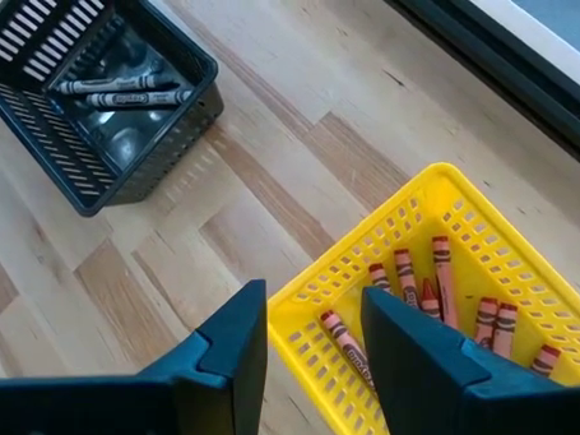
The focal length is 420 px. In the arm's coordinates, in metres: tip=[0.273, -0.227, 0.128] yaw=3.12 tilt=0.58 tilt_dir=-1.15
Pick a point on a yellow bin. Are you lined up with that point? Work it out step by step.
Yellow bin: pixel (482, 287)
Where the gripper would land: (369, 298)
Error right in the image: about 0.060 m
Error up in the image: about 0.006 m
Image right, in the arm's axes = (cos(yaw), sin(yaw)) = (cos(3.12), sin(3.12)) = (-1.000, 0.022)
Image up, in the arm's axes = (-sin(yaw), cos(yaw)) = (-0.022, -1.000)
Move = error right * image right + error up * image up = 0.060 * (-1.000, 0.022) + 0.006 * (-0.022, -1.000) = (-0.060, -0.005) m
Goal = tip + move = (0.273, -0.227) + (-0.060, -0.005) = (0.213, -0.232) m
Distance to move = sqrt((-0.060)^2 + (-0.005)^2) = 0.060 m
Lined up (within 0.02 m)? 0.060 >= 0.02, so no
